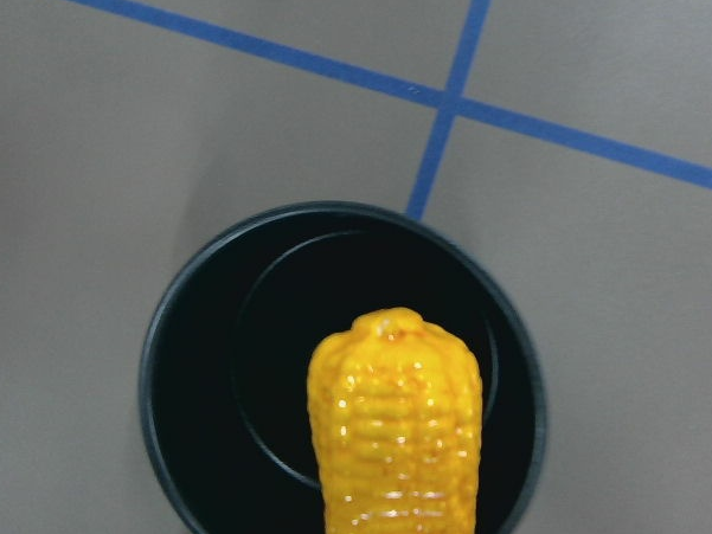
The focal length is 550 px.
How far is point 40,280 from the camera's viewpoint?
0.346m

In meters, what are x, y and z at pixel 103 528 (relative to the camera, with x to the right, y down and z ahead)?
(-0.162, 0.169, 0.348)

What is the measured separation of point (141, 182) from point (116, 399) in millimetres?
137

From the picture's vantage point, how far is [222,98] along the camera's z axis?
0.323 meters

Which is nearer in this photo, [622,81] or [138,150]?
[622,81]

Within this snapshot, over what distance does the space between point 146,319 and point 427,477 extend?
0.687 feet

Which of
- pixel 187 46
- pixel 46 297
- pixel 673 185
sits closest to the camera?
pixel 673 185

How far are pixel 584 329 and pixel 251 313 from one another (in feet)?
0.607

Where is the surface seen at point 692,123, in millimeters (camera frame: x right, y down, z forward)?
(175, -75, 286)

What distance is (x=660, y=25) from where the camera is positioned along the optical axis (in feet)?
0.938

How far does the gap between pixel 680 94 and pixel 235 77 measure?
24.4cm

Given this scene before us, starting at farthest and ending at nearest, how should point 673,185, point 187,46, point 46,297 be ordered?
point 46,297, point 187,46, point 673,185

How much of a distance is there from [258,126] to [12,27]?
0.572ft

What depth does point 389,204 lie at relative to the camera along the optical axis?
1.020ft

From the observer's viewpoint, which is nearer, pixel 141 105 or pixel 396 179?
pixel 396 179

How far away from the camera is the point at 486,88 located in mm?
300

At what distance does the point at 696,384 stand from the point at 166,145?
1.075ft

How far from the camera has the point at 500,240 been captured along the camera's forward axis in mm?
303

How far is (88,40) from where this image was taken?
0.334 m

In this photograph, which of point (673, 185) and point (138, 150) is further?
point (138, 150)

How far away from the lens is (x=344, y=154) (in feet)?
1.028

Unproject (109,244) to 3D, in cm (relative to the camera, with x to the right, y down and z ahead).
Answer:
(-15.3, -1.4, 33.8)

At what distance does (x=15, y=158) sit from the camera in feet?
1.131
